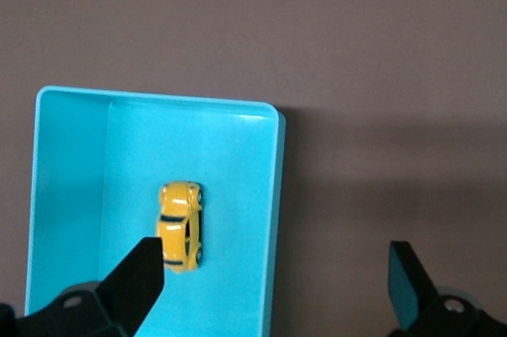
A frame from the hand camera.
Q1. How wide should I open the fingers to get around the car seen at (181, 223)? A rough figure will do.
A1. 5 cm wide.

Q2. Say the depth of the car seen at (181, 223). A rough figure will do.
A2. The depth is 42 cm.

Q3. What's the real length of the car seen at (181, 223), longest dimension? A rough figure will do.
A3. Somewhere around 10 cm.

